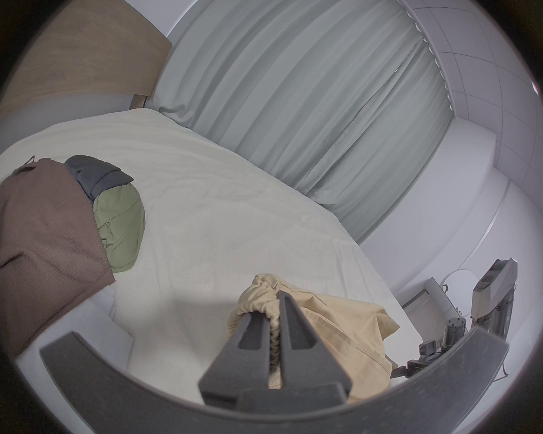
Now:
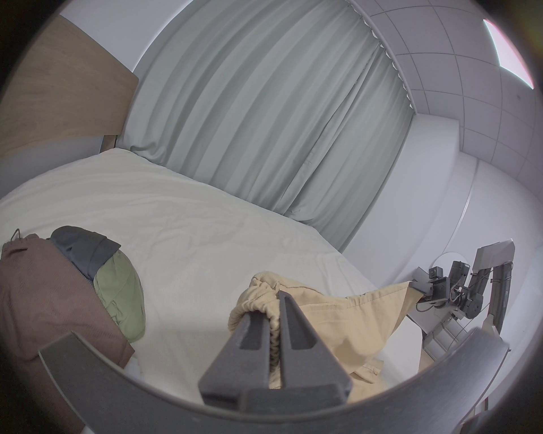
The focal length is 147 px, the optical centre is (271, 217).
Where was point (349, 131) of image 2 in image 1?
[385, 119]
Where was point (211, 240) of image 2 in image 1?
[228, 197]
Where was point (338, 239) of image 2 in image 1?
[358, 230]
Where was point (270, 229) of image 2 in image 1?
[290, 203]
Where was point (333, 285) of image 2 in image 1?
[346, 270]
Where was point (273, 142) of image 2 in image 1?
[304, 118]
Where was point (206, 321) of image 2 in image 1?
[204, 268]
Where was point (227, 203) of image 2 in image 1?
[250, 171]
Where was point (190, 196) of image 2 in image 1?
[213, 157]
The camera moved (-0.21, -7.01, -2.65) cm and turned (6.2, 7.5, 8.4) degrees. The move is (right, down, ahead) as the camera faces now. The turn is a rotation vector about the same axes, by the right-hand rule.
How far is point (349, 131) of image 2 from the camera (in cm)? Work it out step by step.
Same point in image 1: (385, 119)
Lens distortion: too large to triangulate
Depth ~ 123.7 cm
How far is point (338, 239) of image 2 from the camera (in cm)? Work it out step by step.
Same point in image 1: (358, 230)
Lens distortion: too large to triangulate
Depth ~ 193.8 cm
